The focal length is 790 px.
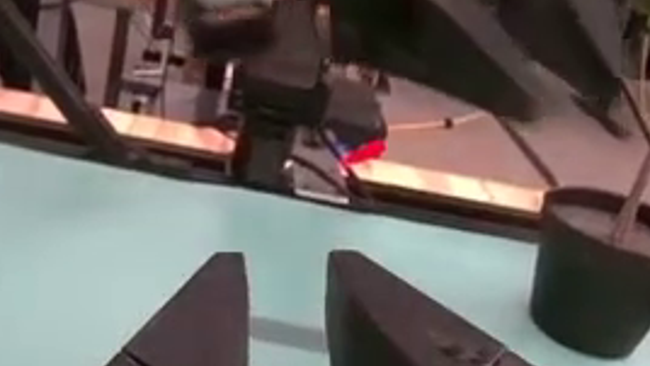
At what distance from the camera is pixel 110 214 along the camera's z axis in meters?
0.633

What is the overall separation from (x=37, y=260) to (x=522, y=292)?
0.395 m

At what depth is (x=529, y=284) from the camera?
0.706 meters

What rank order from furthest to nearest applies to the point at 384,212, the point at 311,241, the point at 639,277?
the point at 384,212, the point at 311,241, the point at 639,277

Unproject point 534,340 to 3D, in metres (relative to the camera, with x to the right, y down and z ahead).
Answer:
(0.156, 0.119, 0.626)

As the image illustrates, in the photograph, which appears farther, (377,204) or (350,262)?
(377,204)

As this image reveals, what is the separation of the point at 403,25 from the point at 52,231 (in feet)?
1.433

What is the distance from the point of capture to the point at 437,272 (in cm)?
68.1

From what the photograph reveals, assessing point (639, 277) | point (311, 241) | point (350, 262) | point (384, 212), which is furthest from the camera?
point (384, 212)

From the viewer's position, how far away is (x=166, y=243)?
2.019 ft

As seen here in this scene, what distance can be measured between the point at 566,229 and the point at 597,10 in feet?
1.349

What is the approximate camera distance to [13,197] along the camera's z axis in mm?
618

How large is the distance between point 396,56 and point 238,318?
0.531 ft

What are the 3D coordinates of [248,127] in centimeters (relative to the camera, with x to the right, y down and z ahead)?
(-7.3, -5.2, 73.4)

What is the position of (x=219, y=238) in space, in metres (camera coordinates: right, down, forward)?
(-0.087, 0.045, 0.640)

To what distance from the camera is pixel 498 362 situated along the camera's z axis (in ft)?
0.248

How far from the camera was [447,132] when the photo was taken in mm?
3883

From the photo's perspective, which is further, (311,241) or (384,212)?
(384,212)

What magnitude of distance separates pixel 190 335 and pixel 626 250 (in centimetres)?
54.7

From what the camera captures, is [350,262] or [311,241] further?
[311,241]

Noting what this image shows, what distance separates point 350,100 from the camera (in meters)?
0.816

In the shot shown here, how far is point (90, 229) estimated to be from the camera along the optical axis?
606 mm

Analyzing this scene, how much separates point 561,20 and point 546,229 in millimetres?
432
